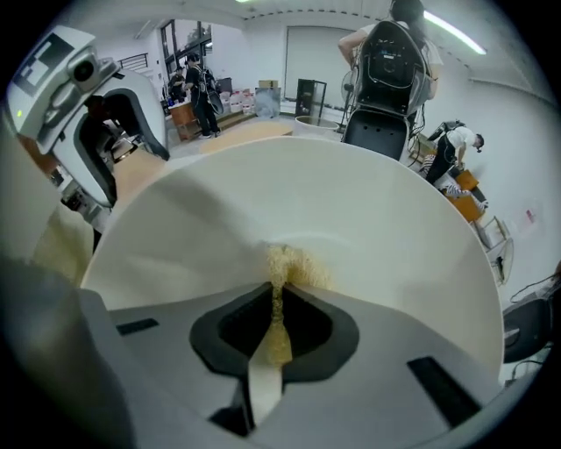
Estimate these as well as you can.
Need the closer of point 245,117 and point 261,136 to the camera. point 261,136
Is point 315,115 or is point 195,145 the farther one from the camera? point 315,115
How much farther than point 227,138 is point 280,99 from the camera? 2.12 metres
Camera distance of point 230,120? 2.78 metres
So how far is point 230,120 from point 261,136? 2.62 metres
Give me the direct distance from point 227,138 to point 280,99. 3.62 metres
